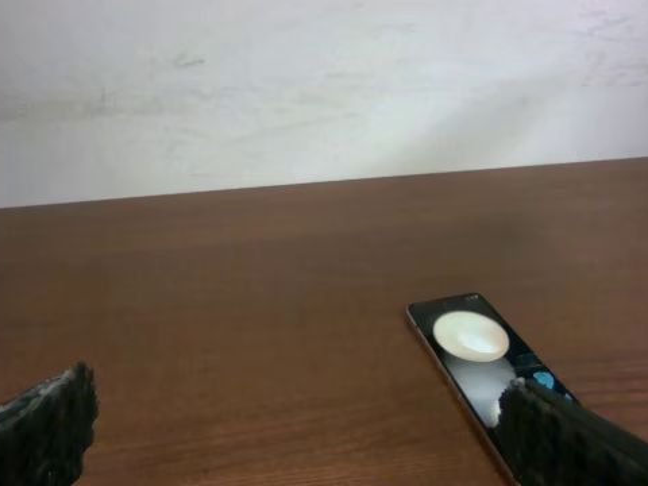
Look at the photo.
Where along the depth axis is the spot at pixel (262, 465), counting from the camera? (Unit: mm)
I'd estimate 258 mm.
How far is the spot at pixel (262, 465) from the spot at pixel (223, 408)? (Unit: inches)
roughly 2.0 in
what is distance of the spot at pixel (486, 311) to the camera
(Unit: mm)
The camera is 373 mm from the spot at pixel (486, 311).
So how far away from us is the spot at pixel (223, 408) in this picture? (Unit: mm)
About 294 mm from the camera.
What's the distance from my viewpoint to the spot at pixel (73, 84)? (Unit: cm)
The depth is 52.2 cm.
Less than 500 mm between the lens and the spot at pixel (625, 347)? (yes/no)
Yes.
